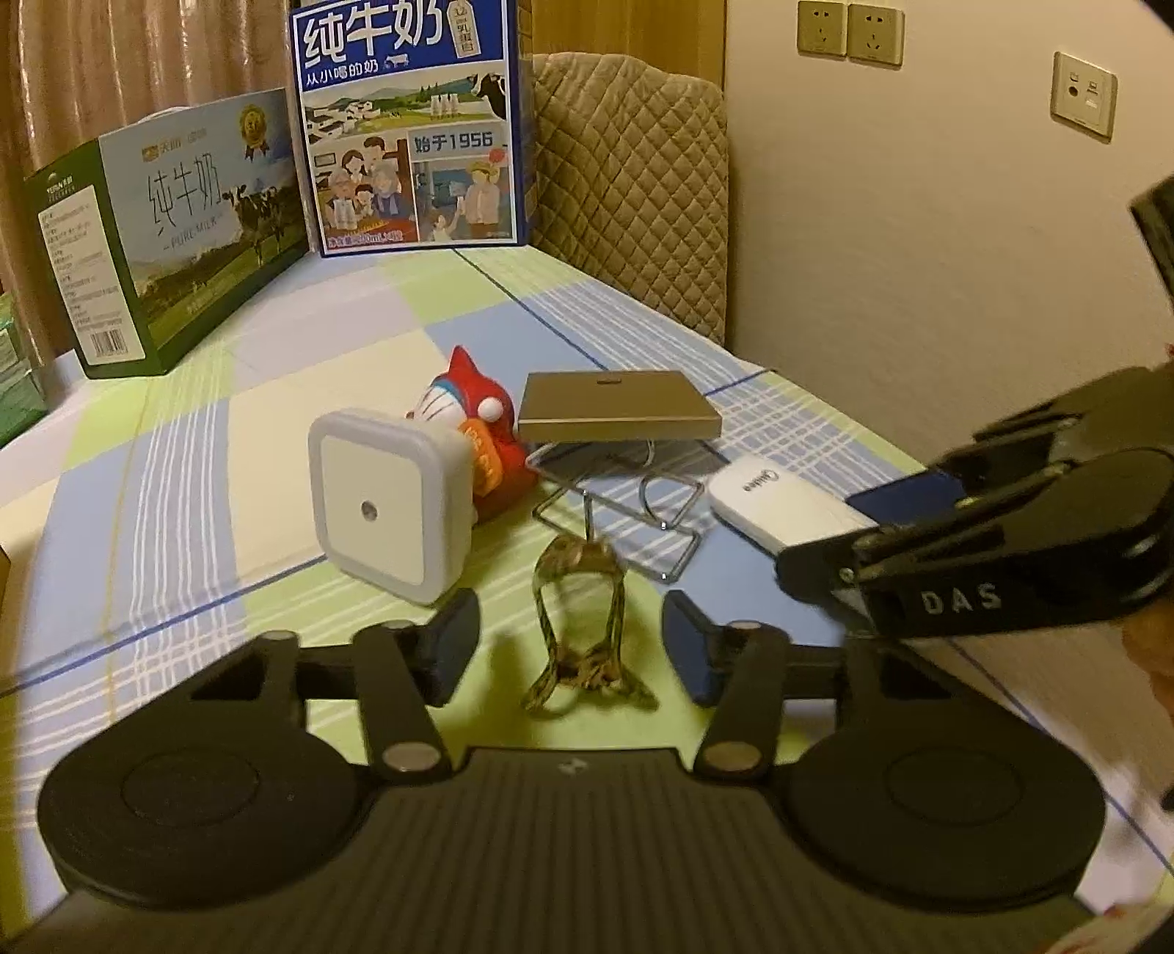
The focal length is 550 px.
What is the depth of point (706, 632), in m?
0.105
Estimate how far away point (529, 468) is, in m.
0.226
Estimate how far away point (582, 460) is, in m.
0.261
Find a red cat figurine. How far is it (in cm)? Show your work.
Location: (462, 398)
Endpoints: (438, 376), (520, 498)
Size in the image = sqrt((520 - 438)**2 + (498 - 376)**2) = 147 px
True size ~ 6.5 cm
Distance = focal length * true size / size in the image = 550 * 6.5 / 147 = 24.3 cm
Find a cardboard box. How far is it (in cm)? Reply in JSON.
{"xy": [165, 220], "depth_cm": 31.0}
